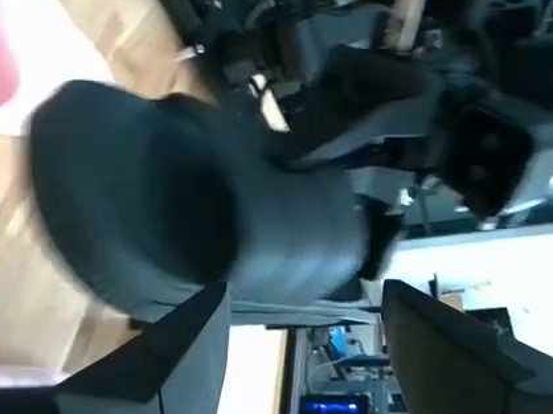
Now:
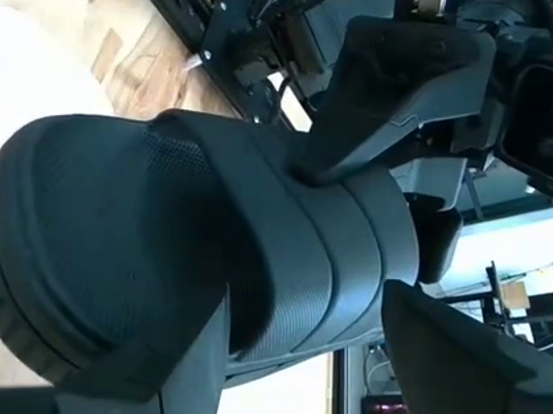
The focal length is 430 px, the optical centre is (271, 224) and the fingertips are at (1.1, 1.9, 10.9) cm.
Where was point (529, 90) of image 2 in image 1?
[466, 125]
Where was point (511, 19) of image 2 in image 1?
[460, 67]
